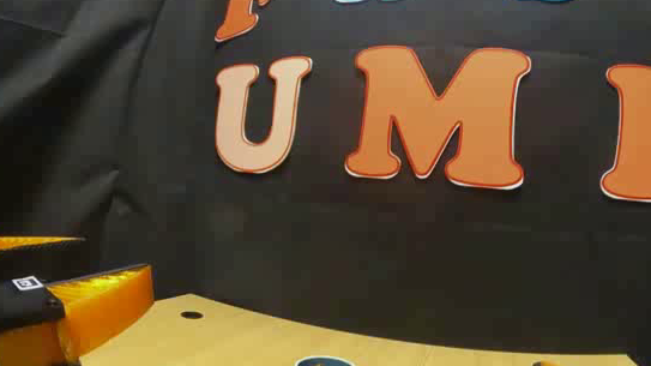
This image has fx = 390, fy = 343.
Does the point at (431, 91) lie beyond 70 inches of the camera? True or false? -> False.
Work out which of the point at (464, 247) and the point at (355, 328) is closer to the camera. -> The point at (464, 247).
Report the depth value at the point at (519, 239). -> 25.7 inches.
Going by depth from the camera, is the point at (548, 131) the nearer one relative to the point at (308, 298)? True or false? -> True.
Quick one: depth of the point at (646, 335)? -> 20.6 inches.
